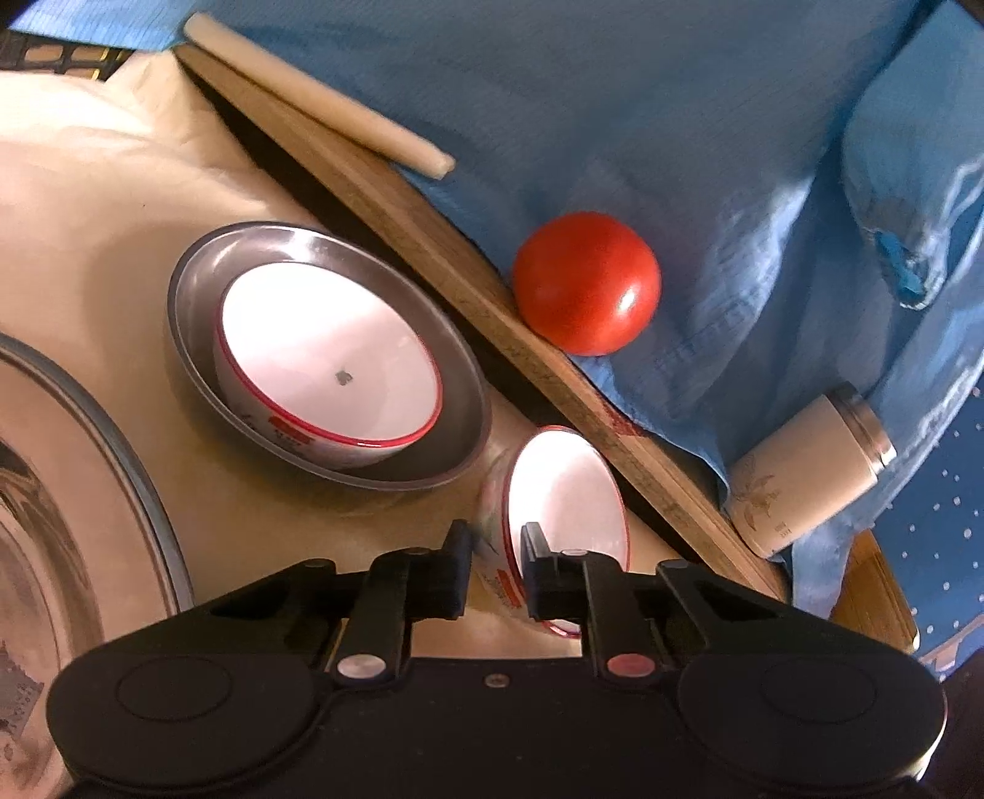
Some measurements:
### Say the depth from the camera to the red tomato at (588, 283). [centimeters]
Looks like 18.7 centimeters.

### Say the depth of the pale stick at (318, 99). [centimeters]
Looks like 20.0 centimeters.

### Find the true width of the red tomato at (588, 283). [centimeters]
Probably around 6.7 centimeters.

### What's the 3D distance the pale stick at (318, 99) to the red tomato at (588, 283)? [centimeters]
18.8 centimeters or so.

